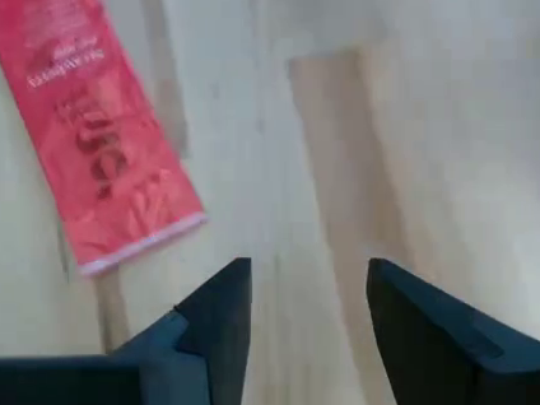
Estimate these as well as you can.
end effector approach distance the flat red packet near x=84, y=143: 5.9 centimeters
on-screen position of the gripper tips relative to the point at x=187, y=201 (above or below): Below
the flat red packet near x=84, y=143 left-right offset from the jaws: Left by 8.6 centimeters
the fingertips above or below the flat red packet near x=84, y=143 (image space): Below
